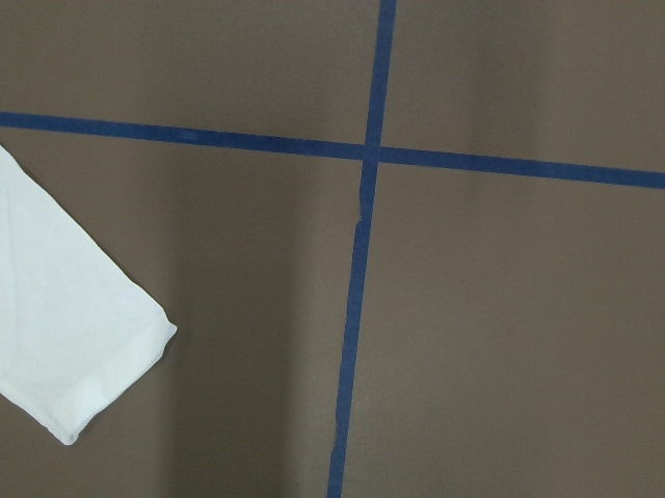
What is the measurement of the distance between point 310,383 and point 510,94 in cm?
22.7

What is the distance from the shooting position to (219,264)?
322mm

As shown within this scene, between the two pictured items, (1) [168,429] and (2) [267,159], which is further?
(1) [168,429]

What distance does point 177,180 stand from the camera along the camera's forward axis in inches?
12.52

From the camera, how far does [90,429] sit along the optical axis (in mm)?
341

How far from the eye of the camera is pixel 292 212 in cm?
31.5

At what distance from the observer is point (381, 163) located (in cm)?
30.7

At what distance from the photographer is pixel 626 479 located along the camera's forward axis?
12.57 inches

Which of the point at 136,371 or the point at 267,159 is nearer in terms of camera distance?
the point at 267,159

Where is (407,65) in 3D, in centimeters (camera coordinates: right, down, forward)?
(4.6, -11.4, 30.0)

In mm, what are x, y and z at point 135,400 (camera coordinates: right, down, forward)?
(-139, 108, 337)

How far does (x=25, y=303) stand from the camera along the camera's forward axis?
33.4 centimetres

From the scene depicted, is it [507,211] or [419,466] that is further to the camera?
[419,466]

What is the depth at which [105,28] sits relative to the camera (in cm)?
31.0

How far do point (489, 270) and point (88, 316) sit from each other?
0.273 meters

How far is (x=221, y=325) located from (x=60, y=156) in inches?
6.17

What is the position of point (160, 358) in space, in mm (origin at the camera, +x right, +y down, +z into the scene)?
(-120, 77, 332)

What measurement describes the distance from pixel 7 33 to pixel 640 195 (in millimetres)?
421

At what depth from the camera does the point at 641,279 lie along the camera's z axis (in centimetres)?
30.5

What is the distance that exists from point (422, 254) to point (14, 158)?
0.925ft

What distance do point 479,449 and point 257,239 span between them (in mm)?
206
